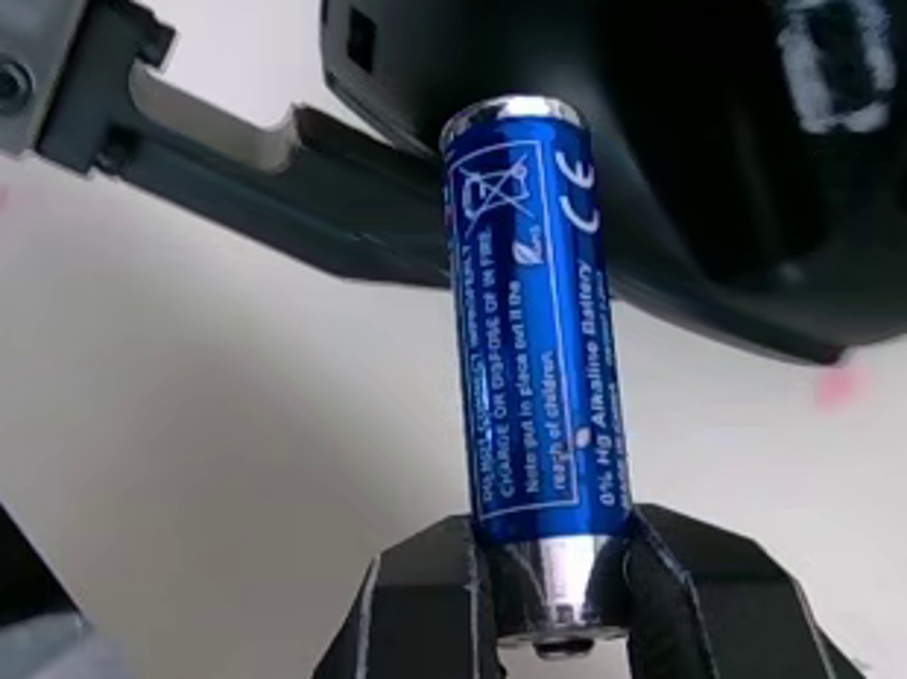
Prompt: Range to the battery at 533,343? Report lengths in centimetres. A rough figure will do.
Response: 10 centimetres

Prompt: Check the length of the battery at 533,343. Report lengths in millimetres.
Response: 50 millimetres

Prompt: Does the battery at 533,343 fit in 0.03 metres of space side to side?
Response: Yes

